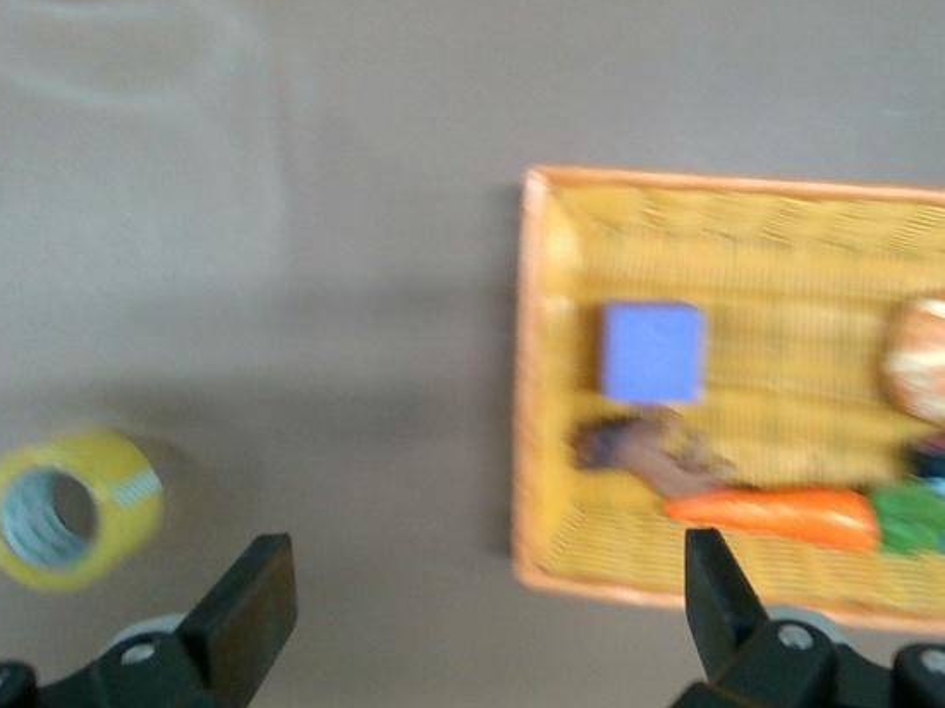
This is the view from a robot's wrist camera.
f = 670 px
How far back from the lens is the basket? Roughly is fine.
19 inches

is the cube thinner than 1 inch across
no

